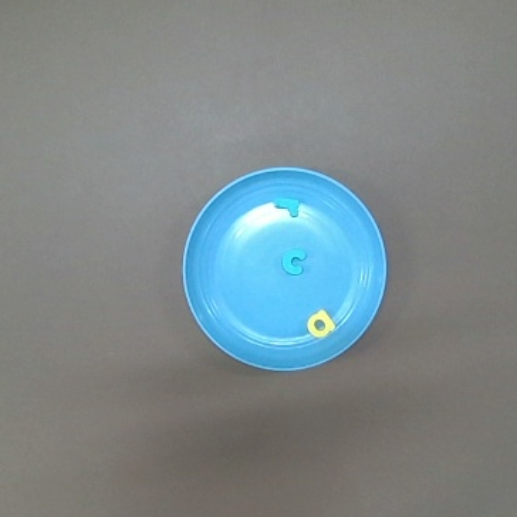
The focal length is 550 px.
[request] Would the blue plate at <240, 290> make it through a 14 cm-wide passage?
A) No
B) Yes
[reply] A
[request] Find the depth of the blue plate at <240, 290>.
A) 22.6 cm
B) 55.6 cm
C) 35.4 cm
[reply] B
